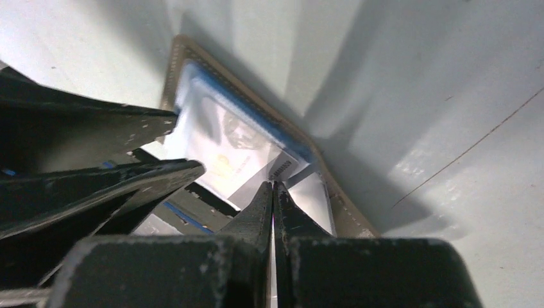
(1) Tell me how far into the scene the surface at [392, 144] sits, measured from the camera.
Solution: 106 millimetres or so.
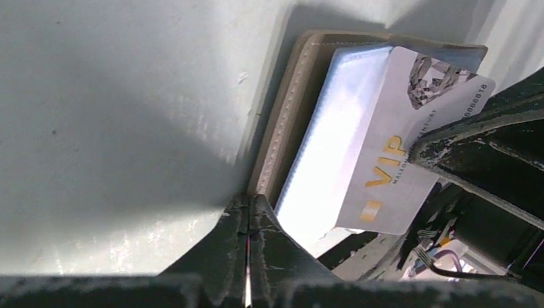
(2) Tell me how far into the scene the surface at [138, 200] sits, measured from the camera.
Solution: 115 millimetres or so.
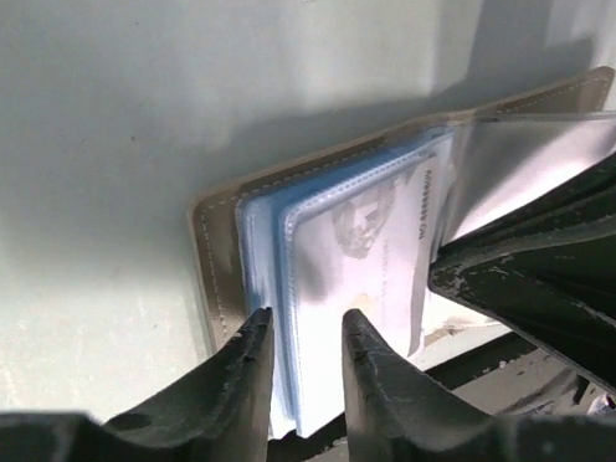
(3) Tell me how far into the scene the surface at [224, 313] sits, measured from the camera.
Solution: 153 millimetres or so.
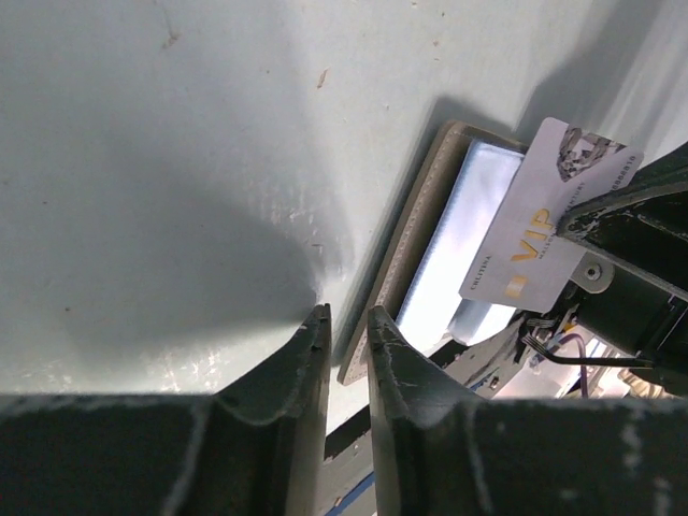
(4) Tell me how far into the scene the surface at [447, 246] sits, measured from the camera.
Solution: 173 millimetres or so.
